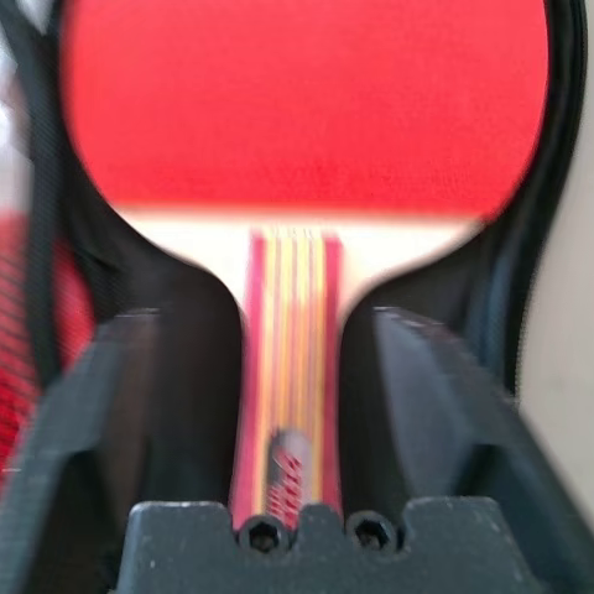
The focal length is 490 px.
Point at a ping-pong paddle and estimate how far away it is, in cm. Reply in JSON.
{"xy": [376, 123], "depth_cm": 14.9}
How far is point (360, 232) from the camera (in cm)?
14.3
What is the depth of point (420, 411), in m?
0.105
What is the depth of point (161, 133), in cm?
15.6
